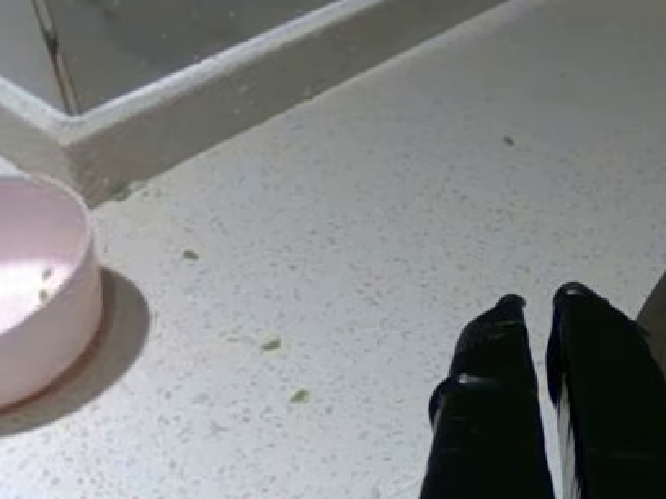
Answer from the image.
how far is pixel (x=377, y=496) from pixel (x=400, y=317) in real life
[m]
About 0.112 m
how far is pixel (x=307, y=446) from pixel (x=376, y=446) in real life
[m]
About 0.029 m
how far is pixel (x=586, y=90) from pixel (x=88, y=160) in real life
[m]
About 0.303 m
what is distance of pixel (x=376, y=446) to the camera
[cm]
About 43.4 cm
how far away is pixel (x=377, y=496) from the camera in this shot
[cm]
About 41.2 cm
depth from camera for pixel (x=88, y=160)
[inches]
About 23.4 in
